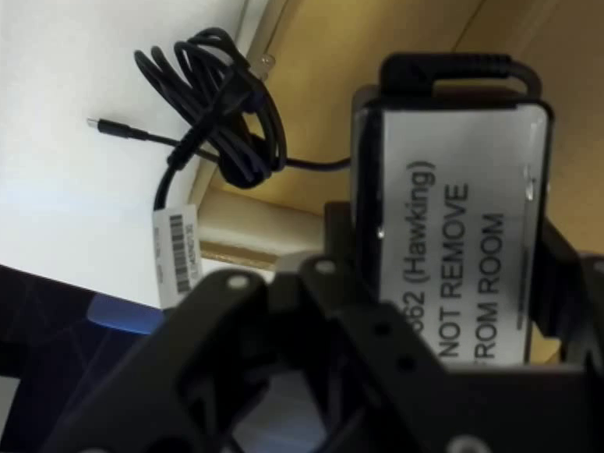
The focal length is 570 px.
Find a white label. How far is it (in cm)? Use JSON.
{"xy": [468, 157], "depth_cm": 14.2}
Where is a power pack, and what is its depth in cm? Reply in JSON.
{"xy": [453, 218], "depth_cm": 14.5}
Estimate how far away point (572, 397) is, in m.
0.09
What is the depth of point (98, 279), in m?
0.42
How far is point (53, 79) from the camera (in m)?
0.32
